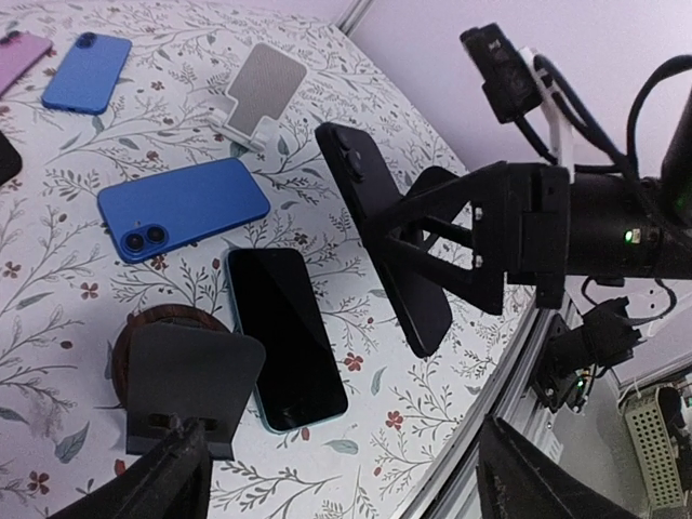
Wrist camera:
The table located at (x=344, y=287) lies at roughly 0.342 meters from the camera.
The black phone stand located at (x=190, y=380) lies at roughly 0.170 meters from the camera.
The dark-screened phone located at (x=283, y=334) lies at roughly 0.271 meters from the camera.
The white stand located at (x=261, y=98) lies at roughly 0.339 meters from the camera.
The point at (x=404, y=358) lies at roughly 0.336 meters from the camera.
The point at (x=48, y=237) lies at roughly 0.209 meters from the camera.
